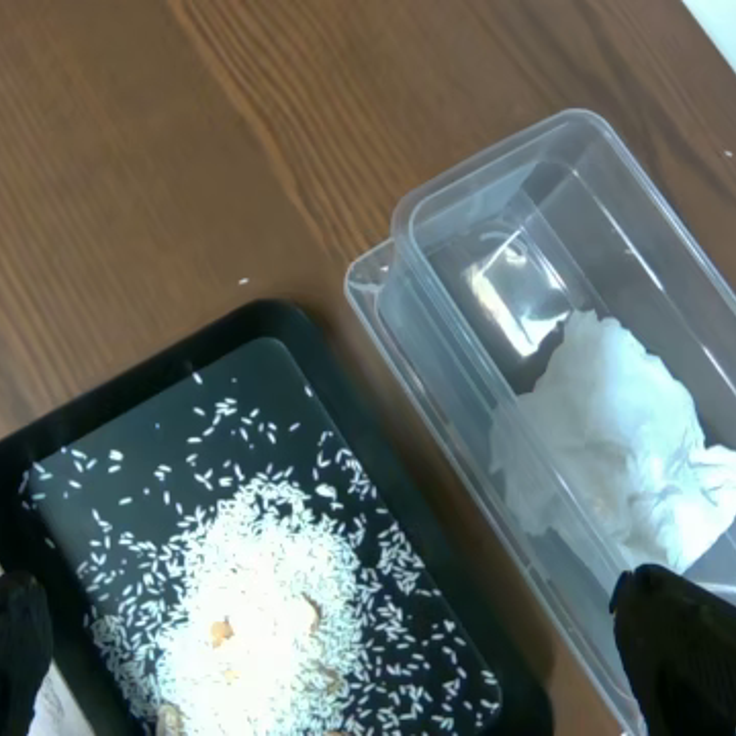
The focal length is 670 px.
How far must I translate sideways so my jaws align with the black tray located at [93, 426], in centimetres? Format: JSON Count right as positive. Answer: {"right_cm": -12.8}
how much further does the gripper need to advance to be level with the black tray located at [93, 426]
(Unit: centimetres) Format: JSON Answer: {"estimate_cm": 23.9}
